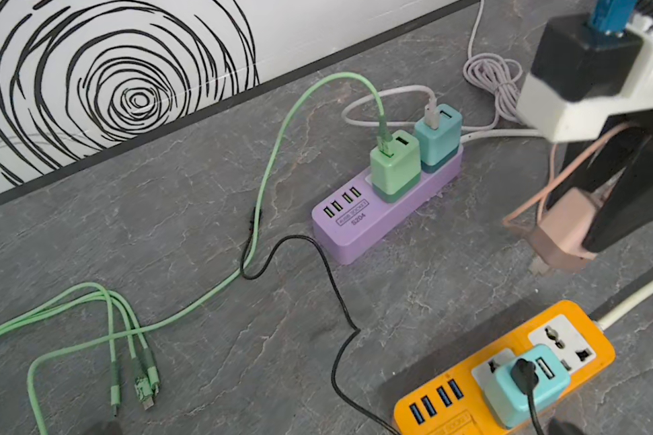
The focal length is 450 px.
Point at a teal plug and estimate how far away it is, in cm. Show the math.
Pixel: (439, 141)
Opposite edges: (419, 151), (461, 119)
Size in the image = √((461 - 419)² + (151 - 119)²) = 53 px
Real size ≈ 4.5 cm
Depth = focal length · real size / size in the image = 450 · 4.5 / 53 = 38.2 cm
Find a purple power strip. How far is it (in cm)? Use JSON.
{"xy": [354, 217], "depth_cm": 39.6}
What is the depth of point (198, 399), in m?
0.35
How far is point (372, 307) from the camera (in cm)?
38.0
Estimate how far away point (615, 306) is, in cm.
36.3
